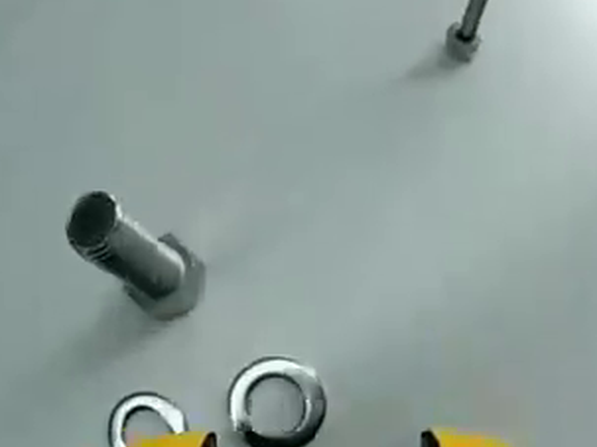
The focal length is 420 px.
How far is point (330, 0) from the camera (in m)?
0.213
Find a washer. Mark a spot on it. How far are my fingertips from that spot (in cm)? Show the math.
Where the fingertips would meet: pixel (304, 412), depth ~ 12.4 cm
Washer: pixel (298, 375), depth ~ 15.1 cm
Ahead = object depth - fingertip depth = 15.1 - 12.4 = 2.7 cm
Right of the fingertips ~ -0.3 cm
Down from the fingertips ~ -0.5 cm
Total distance = sqrt(ahead**2 + right**2 + down**2) = sqrt(2.7**2 + (-0.3)**2 + (-0.5)**2) = 2.8 cm
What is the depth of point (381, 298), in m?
0.160
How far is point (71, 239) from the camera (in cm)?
10.0
